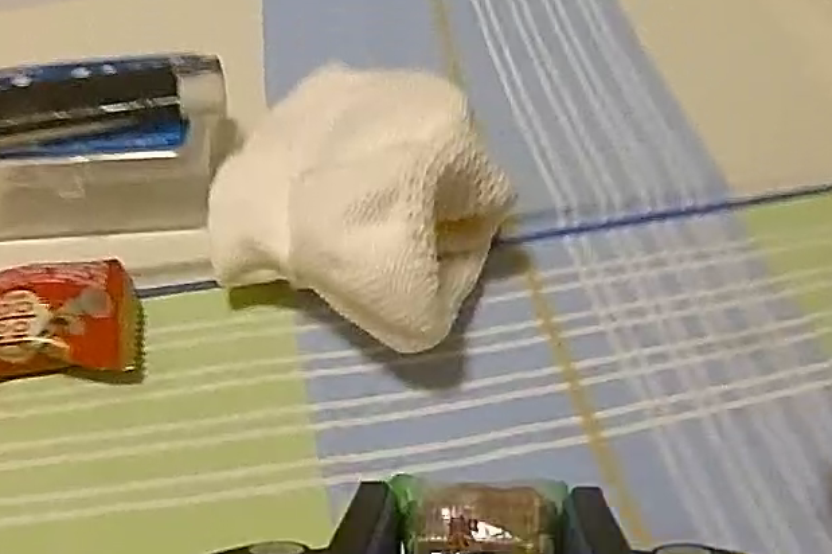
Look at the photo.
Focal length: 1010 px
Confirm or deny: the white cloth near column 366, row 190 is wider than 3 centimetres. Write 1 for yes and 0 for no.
1

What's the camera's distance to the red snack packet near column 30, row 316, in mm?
Maybe 253 millimetres.

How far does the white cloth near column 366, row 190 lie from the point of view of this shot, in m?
It's roughly 0.248 metres from the lens.

